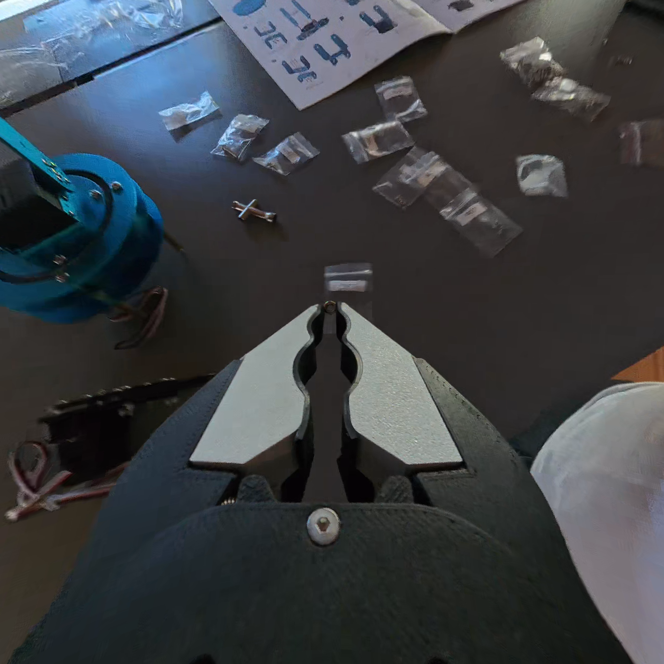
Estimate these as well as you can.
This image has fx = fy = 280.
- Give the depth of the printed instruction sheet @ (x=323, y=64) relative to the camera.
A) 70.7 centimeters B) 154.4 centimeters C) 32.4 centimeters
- C
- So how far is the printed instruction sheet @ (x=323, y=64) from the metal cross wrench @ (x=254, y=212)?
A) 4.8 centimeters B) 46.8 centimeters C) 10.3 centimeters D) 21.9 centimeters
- D
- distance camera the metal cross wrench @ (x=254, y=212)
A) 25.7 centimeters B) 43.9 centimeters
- A
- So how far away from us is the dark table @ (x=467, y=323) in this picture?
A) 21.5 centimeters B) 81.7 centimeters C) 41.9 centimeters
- A
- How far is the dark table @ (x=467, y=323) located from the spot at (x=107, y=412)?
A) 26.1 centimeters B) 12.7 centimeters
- A
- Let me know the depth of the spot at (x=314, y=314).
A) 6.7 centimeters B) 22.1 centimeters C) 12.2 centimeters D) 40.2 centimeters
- C
